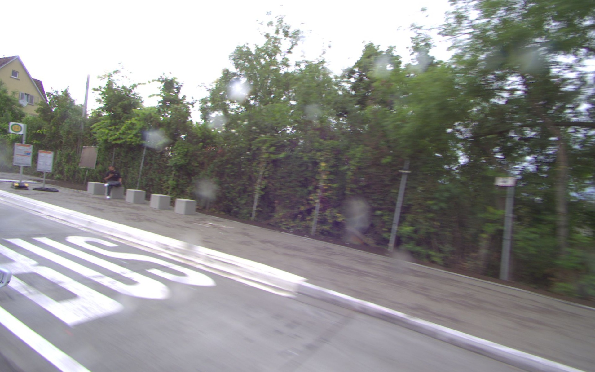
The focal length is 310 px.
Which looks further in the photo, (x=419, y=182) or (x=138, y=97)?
(x=138, y=97)

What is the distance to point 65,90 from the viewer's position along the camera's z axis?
20175 mm

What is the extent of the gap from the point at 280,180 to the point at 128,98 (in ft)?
35.7

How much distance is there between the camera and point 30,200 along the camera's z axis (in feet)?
32.6

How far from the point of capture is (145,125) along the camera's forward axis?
1475cm

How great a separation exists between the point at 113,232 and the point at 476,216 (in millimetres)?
9248

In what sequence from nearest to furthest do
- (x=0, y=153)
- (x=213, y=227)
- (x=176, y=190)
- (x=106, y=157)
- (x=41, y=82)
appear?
(x=213, y=227), (x=176, y=190), (x=106, y=157), (x=0, y=153), (x=41, y=82)

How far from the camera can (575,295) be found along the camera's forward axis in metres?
5.71

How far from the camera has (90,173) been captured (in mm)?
17426

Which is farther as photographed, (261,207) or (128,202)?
(128,202)

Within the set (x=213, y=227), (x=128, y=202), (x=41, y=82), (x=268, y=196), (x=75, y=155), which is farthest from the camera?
(x=41, y=82)

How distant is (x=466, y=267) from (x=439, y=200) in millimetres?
1761

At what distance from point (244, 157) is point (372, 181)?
5065 millimetres

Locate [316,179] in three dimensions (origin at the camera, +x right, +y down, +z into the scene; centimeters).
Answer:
(56, -47, 983)

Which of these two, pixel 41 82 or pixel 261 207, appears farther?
pixel 41 82

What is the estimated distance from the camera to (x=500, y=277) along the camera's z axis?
7.57m

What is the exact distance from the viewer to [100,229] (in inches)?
293

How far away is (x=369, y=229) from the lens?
343 inches

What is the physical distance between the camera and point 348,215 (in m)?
9.11

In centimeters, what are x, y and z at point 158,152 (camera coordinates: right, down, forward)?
(-657, -189, 1435)

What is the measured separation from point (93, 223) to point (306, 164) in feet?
20.1

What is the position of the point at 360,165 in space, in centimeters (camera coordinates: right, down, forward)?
(179, -82, 892)

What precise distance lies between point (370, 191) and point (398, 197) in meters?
0.80
